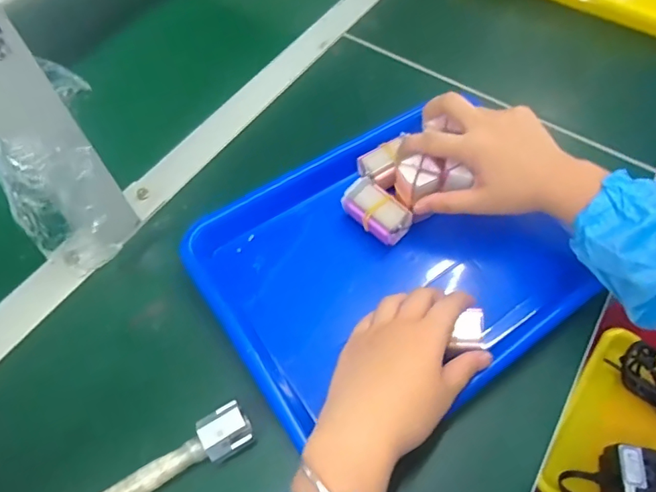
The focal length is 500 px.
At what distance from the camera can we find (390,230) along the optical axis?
42.4 cm

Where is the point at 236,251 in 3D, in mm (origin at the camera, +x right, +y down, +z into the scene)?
(-79, 4, 450)

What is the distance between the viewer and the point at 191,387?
1.333ft

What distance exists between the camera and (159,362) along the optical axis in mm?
417

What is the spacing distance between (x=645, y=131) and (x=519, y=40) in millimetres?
218

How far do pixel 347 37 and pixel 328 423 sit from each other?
47.3cm

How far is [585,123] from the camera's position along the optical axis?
0.693 metres

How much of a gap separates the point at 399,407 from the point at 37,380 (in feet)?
0.943

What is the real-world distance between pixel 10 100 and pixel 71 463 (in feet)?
0.815

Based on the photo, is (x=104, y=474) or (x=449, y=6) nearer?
(x=104, y=474)

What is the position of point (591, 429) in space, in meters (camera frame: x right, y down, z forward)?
(0.343, 0.238, 0.621)

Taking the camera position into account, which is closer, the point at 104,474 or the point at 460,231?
the point at 104,474

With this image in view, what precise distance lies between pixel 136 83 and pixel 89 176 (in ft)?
0.801

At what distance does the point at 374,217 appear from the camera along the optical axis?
427 mm

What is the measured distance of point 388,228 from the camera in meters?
0.423

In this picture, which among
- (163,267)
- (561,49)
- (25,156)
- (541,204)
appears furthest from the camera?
(561,49)

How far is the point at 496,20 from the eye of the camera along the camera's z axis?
659 millimetres

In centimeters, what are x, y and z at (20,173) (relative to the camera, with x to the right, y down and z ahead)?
(-20.0, -4.8, 34.7)

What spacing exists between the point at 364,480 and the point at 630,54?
25.54 inches

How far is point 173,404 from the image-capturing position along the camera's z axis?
1.314 feet

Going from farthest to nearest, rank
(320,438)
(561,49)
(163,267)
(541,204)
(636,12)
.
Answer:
1. (561,49)
2. (636,12)
3. (163,267)
4. (541,204)
5. (320,438)

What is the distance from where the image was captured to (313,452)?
0.933ft

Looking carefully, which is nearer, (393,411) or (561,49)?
(393,411)
